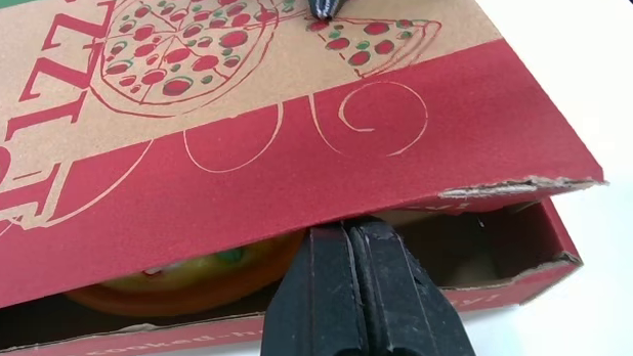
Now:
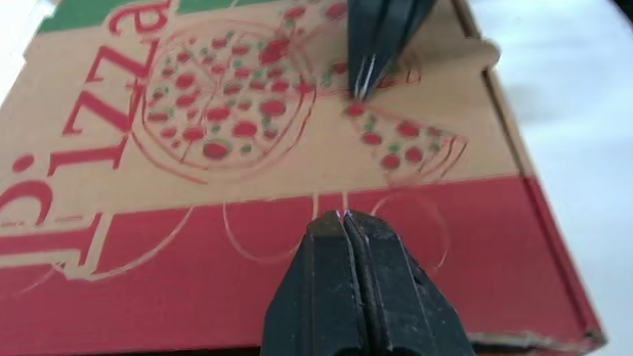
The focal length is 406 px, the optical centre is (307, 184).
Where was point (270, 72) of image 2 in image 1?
[231, 9]
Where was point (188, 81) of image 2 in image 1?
[147, 32]
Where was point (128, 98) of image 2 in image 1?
[86, 57]
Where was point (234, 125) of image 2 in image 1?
[194, 62]
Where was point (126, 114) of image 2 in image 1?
[84, 71]
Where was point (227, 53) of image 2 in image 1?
[186, 1]
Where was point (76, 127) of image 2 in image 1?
[33, 92]
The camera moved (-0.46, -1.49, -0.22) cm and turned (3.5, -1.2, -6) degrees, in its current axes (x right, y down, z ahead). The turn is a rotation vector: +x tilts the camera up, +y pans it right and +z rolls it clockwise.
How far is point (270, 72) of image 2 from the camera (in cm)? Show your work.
In image 1: (231, 9)
Lens distortion: small
Without the rotation = (231, 9) rotated by (-3.5, 1.2, 6) degrees = (258, 32)
Disparity in y = 32 − 72 = -40 px
Pixels from centre = 32 − 184 = -152 px
Depth = (focal length × move down − pixels from centre × move ahead) / disparity = (406 × (-1.49) − (-152) × (-0.22)) / (-40) = (-604.94 − 33.44) / (-40) = -638.38 / (-40) = 16.0 cm
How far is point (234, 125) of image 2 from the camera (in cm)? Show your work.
In image 1: (194, 62)
Lens distortion: small
Without the rotation = (194, 62) rotated by (-3.5, 1.2, 6) degrees = (217, 79)
Disparity in y = 79 − 125 = -46 px
Pixels from centre = 79 − 184 = -105 px
Depth = (focal length × move down − pixels from centre × move ahead) / disparity = (406 × (-1.49) − (-105) × (-0.22)) / (-46) = (-604.94 − 23.1) / (-46) = -628.04 / (-46) = 13.7 cm
